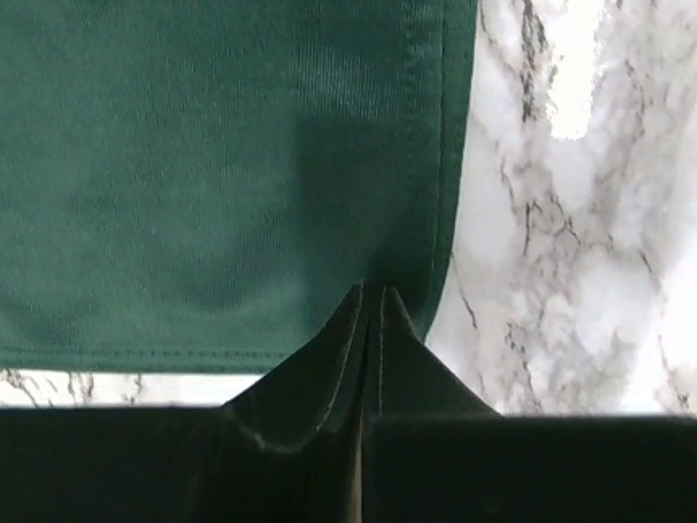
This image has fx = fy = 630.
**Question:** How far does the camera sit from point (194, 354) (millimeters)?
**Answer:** about 170 millimeters

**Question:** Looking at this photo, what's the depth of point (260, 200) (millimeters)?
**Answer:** about 145 millimeters

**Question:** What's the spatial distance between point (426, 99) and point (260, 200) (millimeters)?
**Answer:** about 44 millimeters

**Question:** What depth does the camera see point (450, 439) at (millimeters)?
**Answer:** about 34 millimeters

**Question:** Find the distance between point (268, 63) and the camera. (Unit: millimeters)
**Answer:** about 129 millimeters

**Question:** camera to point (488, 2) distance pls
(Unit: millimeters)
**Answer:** about 119 millimeters

